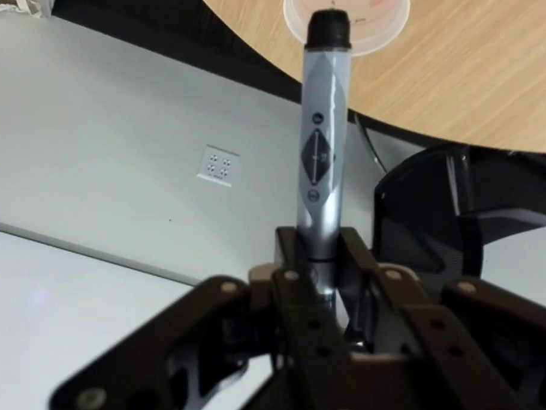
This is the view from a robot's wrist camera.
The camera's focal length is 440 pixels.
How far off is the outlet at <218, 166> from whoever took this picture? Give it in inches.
It's about 54.4in away.
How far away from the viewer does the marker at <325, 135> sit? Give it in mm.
It's about 148mm away.
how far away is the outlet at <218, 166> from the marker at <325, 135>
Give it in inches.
The distance is about 49.4in.
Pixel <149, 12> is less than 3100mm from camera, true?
yes
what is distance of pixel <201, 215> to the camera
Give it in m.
Somewhere near 1.333m.
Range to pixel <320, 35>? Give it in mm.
Its depth is about 143mm.
